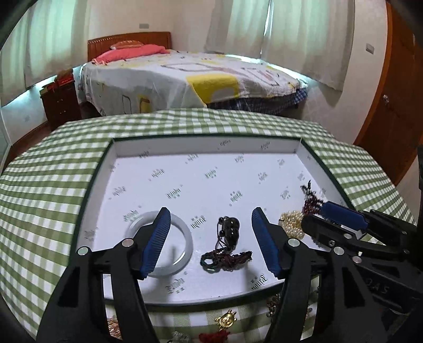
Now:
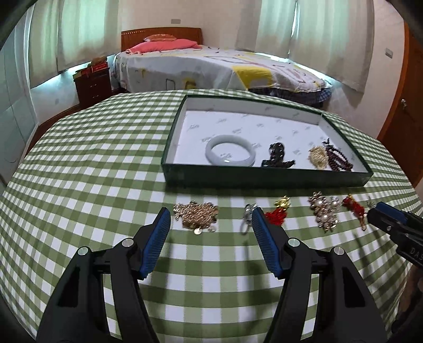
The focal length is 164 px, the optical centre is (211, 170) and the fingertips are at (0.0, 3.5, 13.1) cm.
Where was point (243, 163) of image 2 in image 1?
[172, 269]
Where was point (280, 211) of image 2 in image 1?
[221, 331]
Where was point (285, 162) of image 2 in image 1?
[236, 255]
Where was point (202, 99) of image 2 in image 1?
[133, 142]
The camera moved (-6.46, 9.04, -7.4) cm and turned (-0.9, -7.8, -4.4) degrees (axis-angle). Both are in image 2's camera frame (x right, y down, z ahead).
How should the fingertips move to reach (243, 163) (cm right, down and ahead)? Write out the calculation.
Match in image 1: (172, 269)
Lens distortion: too large to triangulate
Estimated depth ≈ 20.5 cm
Right of the camera = (x - centre x) · depth / focal length = (243 - 211) · 20.5 / 164 = 4.0 cm
Down from the camera = (y - centre y) · depth / focal length = (163 - 170) · 20.5 / 164 = -0.9 cm
From the fingertips = (right, down, depth) - fingertips = (4.0, -0.9, 20.5) - (0.0, 3.5, 13.1) = (4.0, -4.4, 7.4) cm
Between the fingers? no
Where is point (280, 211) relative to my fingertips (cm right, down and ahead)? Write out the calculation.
Match in image 1: (221, 331)
Lens distortion: too large to triangulate
Estimated depth ≈ 15.4 cm
Right of the camera ≈ 7.1 cm
Down from the camera ≈ 4.3 cm
From the fingertips = (right, down, depth) - fingertips = (7.1, 4.3, 15.4) - (0.0, 3.5, 13.1) = (7.1, 0.8, 2.3) cm
Between the fingers? no
